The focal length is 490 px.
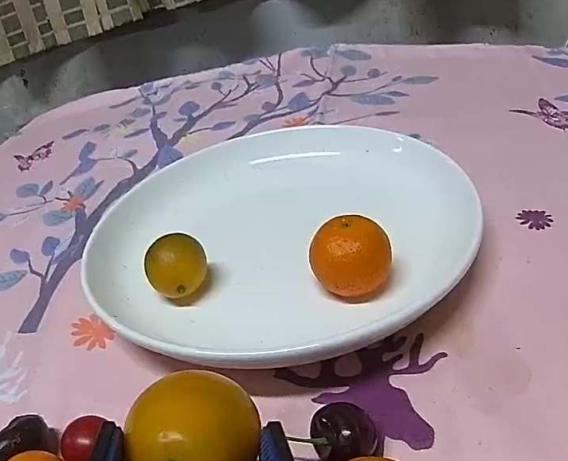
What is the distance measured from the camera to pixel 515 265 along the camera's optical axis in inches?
10.60

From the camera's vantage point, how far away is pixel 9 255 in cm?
39.2

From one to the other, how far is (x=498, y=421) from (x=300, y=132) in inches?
11.22

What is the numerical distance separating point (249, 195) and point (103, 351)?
0.172m

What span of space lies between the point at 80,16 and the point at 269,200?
85.3 cm

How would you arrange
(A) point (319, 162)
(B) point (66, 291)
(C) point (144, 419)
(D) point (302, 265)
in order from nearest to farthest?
1. (C) point (144, 419)
2. (D) point (302, 265)
3. (B) point (66, 291)
4. (A) point (319, 162)

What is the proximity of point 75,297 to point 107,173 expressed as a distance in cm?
19.8

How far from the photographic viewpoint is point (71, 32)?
0.971 m

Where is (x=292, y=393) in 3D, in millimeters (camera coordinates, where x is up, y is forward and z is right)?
(-78, 229, 6)

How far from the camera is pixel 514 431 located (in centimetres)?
18.5

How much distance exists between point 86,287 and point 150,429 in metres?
0.178

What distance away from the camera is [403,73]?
567mm

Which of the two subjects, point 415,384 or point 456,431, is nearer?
point 456,431

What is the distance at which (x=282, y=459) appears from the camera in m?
0.100

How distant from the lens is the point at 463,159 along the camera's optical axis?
382mm

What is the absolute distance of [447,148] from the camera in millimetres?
400

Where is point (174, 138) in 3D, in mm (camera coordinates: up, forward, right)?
(99, 509, -113)

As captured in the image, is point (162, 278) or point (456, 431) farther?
point (162, 278)

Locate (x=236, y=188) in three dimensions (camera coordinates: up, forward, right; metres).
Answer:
(0.034, 0.397, -0.037)

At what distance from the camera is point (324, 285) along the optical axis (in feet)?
0.870

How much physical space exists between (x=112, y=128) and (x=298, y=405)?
0.470 metres

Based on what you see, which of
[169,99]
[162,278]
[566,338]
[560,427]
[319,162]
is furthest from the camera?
[169,99]
